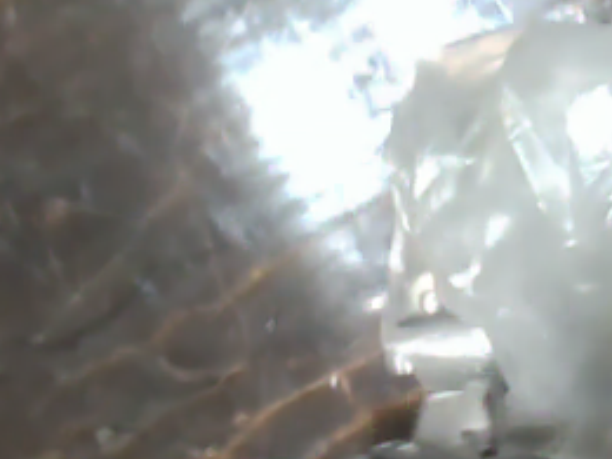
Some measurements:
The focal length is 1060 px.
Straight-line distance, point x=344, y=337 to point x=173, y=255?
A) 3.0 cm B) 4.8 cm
B
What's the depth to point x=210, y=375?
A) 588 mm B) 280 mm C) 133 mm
B
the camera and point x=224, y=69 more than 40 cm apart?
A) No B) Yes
A
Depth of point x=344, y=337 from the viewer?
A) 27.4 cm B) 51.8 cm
A
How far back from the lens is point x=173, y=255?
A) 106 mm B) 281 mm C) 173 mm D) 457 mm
B
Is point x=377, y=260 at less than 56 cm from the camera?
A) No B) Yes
B
